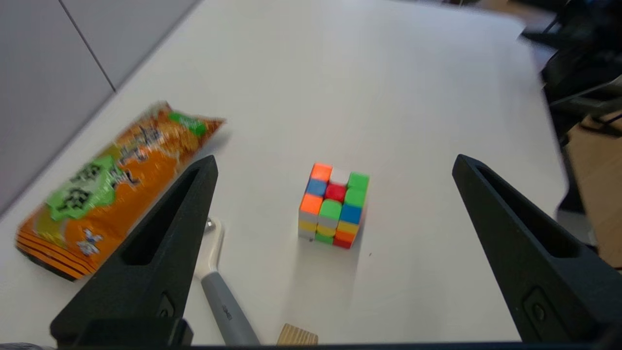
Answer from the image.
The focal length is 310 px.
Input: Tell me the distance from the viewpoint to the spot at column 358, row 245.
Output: About 32.6 cm
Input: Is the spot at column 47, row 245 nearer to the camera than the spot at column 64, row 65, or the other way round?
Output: The spot at column 47, row 245
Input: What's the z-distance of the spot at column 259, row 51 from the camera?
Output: About 51.3 cm
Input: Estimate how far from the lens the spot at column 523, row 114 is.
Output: About 44.9 cm
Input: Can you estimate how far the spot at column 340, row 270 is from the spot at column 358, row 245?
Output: About 3.3 cm
